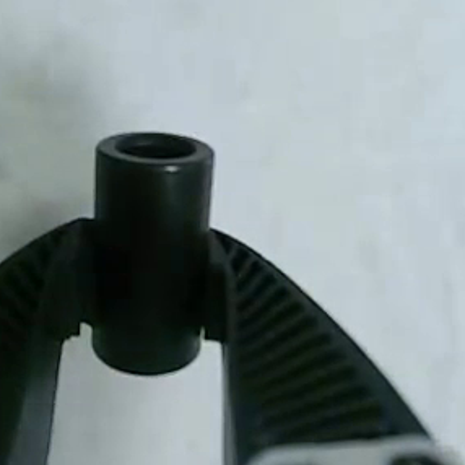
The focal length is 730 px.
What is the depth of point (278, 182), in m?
0.156
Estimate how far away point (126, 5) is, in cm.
15.5
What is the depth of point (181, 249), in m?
0.124
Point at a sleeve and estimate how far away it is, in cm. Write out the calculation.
Pixel: (153, 184)
Endpoints: (146, 375), (156, 134)
Apparent size = sqrt((156 - 146)^2 + (375 - 134)^2) = 241 px
True size ≈ 4.3 cm
Distance from the camera = focal length * true size / apparent size = 730 * 4.3 / 241 = 13.0 cm
